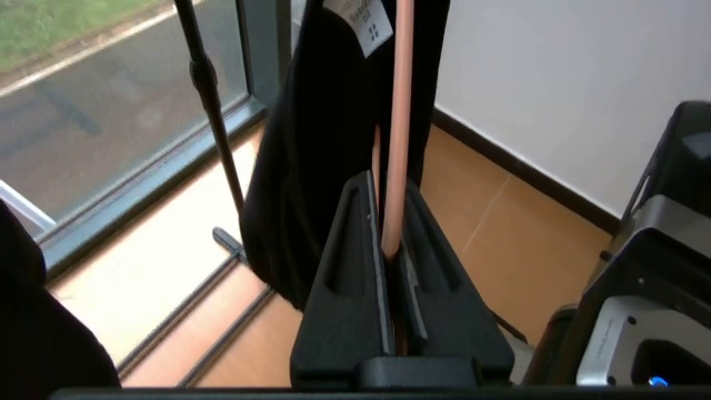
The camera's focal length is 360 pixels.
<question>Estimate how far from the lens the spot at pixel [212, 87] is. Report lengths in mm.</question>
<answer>522</answer>
